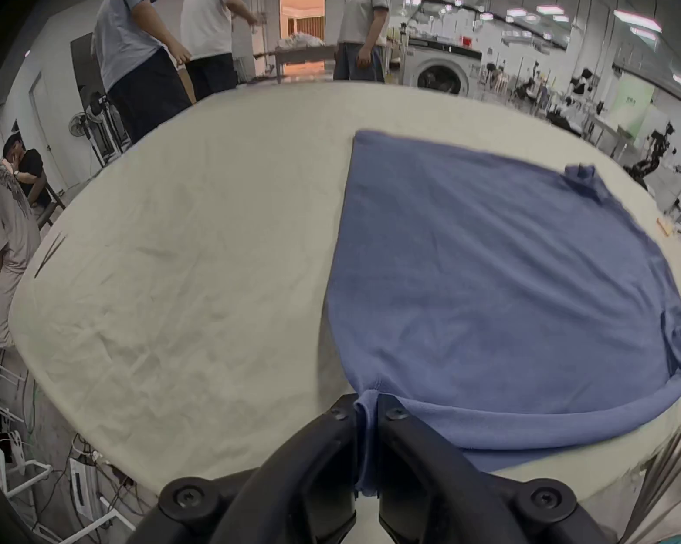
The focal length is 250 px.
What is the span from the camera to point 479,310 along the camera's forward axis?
0.575ft

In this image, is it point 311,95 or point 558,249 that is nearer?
point 558,249

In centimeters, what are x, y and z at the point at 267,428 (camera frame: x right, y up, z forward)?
(-4.9, -9.8, 13.1)

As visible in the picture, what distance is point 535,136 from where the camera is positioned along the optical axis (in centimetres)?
50.8

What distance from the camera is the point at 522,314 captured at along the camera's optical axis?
0.561ft

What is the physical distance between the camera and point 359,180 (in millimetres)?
287

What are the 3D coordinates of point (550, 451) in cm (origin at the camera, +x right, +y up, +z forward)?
(12.8, -11.0, 8.5)

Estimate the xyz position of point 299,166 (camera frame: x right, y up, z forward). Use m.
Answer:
(-0.058, 0.145, 0.319)

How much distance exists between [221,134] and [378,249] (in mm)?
456

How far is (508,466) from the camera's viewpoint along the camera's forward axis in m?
0.09

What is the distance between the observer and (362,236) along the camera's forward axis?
228mm

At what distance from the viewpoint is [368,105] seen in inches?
20.71

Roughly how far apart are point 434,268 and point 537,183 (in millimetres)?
319

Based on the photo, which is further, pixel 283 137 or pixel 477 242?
pixel 283 137

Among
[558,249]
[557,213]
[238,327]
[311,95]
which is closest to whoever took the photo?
[238,327]

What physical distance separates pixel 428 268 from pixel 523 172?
32.3 centimetres

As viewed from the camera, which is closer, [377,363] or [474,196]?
[377,363]

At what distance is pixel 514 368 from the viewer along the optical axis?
14.4 cm

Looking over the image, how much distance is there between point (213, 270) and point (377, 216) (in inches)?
6.54

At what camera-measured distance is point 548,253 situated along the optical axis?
8.69 inches

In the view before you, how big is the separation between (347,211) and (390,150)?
16.2 centimetres

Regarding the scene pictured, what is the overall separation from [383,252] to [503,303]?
4.52 inches

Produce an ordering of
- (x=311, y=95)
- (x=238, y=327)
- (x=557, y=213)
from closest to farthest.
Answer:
1. (x=238, y=327)
2. (x=557, y=213)
3. (x=311, y=95)
